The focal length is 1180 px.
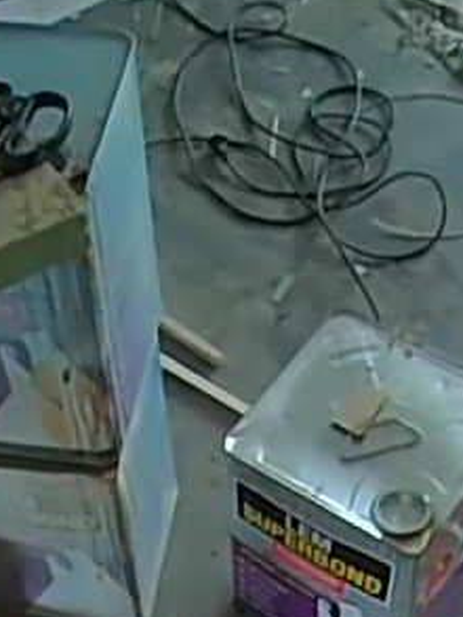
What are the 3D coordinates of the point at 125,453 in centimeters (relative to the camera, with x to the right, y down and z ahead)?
(-10.8, 14.8, 118.8)

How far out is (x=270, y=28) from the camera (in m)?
2.224

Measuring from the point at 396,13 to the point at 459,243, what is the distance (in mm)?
597

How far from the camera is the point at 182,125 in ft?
6.567

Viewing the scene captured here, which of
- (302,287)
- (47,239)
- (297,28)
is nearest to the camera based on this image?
(47,239)

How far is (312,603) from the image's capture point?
1.286 metres

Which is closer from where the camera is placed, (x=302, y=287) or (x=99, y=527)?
(x=99, y=527)

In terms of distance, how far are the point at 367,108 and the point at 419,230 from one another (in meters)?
0.313

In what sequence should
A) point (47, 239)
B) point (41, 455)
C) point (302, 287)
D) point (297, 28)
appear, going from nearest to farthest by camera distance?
point (47, 239) → point (41, 455) → point (302, 287) → point (297, 28)

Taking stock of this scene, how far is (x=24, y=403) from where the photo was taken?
112.2 cm

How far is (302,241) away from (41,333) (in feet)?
2.883

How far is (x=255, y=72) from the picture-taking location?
2.099m

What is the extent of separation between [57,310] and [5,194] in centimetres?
32.0

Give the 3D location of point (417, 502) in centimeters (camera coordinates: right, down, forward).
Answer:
(18.5, 19.2, 116.2)

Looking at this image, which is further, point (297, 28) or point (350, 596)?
point (297, 28)

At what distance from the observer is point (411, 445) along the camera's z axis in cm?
119.5

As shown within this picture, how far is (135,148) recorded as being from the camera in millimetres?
1139

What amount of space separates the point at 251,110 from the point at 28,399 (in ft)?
3.445

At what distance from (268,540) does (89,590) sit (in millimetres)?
245

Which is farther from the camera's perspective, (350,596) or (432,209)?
(432,209)

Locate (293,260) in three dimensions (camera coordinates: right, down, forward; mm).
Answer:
(96, -73, 1834)

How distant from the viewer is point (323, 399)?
4.082 ft

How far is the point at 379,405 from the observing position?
121.3cm
